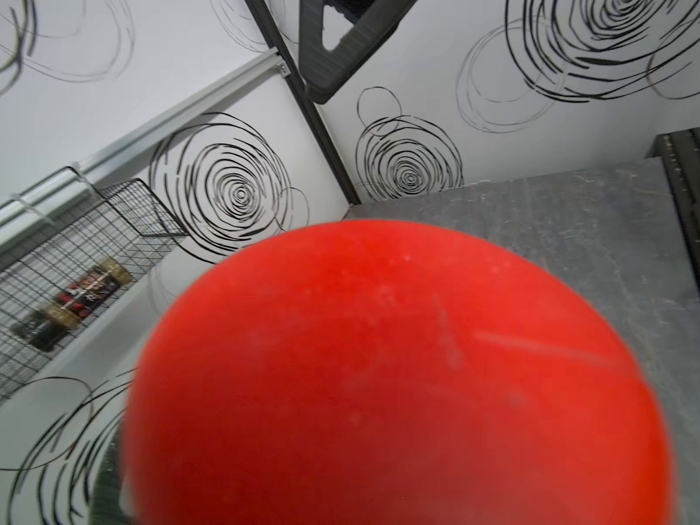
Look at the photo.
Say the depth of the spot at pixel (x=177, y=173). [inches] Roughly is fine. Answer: Around 23 in.
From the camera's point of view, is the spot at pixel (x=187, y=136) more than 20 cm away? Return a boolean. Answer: true
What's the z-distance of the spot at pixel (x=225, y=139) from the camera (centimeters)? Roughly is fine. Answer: Somewhere near 66 cm.
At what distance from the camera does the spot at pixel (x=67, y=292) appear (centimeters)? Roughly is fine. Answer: About 33 cm.
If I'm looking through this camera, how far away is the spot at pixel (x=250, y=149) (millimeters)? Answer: Maybe 707 mm.
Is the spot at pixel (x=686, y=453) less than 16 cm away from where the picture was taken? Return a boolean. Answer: false
